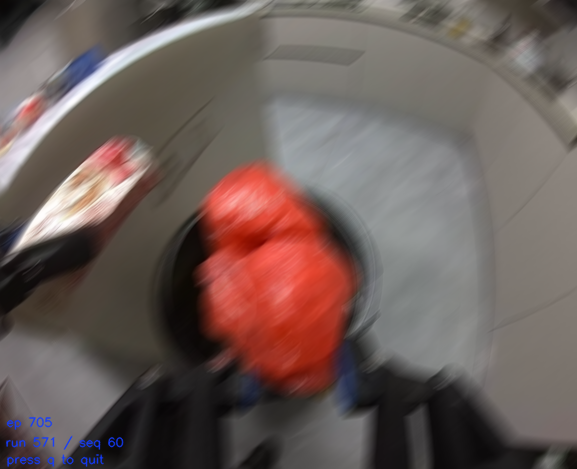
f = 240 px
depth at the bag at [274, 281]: 8.4 cm.
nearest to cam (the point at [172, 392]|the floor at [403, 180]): The point at [172, 392].
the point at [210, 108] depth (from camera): 39.3 cm.
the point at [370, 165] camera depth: 123.9 cm.
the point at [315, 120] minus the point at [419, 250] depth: 54.8 cm.
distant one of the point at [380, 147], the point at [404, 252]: The point at [380, 147].
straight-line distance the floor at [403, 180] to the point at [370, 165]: 20.0 cm.
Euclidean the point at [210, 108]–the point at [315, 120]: 127.7 cm.
